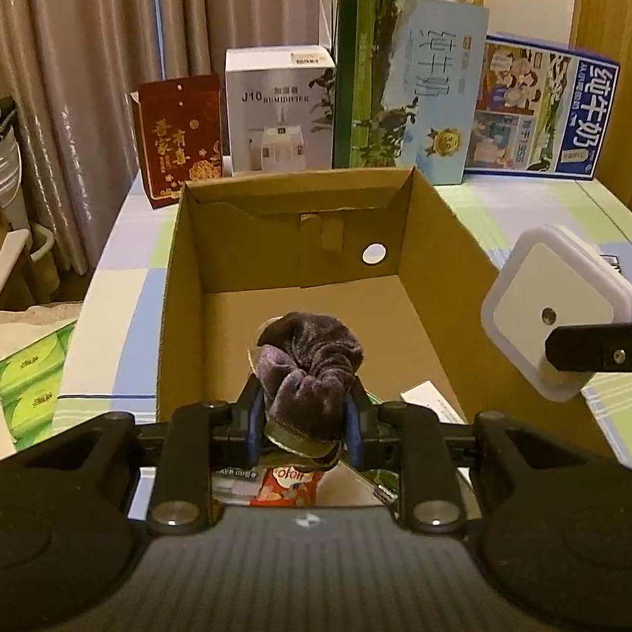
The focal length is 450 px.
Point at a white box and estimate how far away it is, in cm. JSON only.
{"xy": [280, 90], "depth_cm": 50.9}
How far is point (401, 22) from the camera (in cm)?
46.8
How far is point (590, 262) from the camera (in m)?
0.154
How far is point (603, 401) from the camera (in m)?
0.339
